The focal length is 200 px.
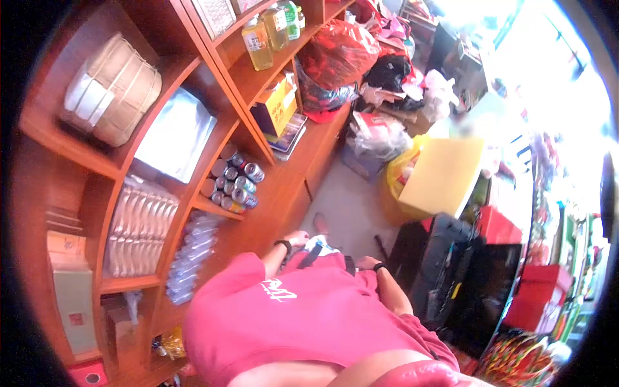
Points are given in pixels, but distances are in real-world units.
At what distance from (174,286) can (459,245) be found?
4.470ft

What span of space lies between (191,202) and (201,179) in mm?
76

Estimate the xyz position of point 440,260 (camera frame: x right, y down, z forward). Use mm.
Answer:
(521, 274, 660)

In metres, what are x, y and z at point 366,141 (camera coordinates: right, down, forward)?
(0.320, -0.327, 1.165)

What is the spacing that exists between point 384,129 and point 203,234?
116.4cm

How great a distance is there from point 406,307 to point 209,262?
2.863 feet

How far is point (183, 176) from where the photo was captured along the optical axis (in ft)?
1.602

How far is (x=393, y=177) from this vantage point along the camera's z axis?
3.966 ft

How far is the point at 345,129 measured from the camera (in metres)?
1.348

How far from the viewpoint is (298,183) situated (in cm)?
93.8

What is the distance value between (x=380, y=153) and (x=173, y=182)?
1.107 m

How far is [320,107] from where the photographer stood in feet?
3.039

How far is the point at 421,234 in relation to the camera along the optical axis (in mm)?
744

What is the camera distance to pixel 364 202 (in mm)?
2128

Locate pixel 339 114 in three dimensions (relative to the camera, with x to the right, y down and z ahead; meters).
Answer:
(0.143, -0.442, 1.032)

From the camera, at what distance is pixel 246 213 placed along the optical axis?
0.910 meters

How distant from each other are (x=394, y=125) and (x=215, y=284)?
1.365 meters

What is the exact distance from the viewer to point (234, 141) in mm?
922
